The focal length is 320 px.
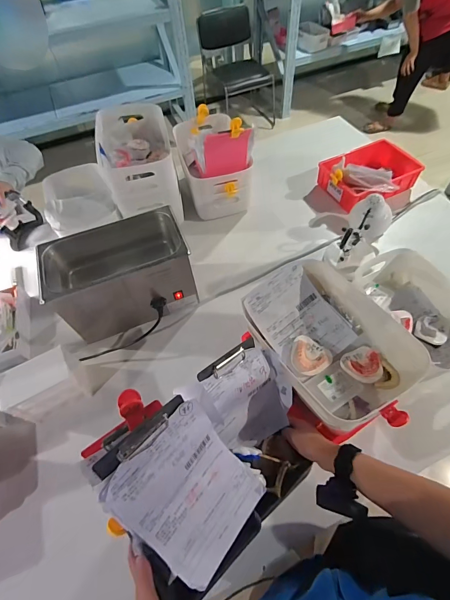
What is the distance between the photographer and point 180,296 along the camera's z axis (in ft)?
2.736

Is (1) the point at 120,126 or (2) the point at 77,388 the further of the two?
(1) the point at 120,126

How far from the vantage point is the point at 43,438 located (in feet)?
2.465

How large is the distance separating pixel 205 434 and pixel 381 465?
26.2 cm

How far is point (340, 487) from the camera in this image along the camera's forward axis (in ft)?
1.587

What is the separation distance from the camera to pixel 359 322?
0.656 m

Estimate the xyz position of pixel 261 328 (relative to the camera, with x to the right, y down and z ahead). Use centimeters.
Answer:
(7.6, 5.8, 65.5)

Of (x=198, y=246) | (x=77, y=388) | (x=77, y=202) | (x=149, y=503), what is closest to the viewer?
(x=149, y=503)

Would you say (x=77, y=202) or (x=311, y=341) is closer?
(x=311, y=341)

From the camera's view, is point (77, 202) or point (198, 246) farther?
point (198, 246)

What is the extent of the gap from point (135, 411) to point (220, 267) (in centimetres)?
54.9

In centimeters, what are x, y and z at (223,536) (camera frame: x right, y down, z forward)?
(-0.1, 32.2, 44.2)

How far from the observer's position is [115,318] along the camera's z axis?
2.993 ft

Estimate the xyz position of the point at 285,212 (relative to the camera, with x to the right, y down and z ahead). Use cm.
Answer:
(21.6, -31.2, 111.3)

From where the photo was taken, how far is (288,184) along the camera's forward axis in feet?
3.741

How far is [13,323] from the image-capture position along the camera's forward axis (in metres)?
0.842

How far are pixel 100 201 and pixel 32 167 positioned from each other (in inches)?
17.65

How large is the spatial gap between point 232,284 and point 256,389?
1.478 ft

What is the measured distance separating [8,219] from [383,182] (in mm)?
1222

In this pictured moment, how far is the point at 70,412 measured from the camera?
2.492ft

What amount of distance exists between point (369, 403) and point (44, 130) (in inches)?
106.12

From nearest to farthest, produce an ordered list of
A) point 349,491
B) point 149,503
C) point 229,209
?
point 149,503 → point 349,491 → point 229,209

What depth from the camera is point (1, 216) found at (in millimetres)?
1006
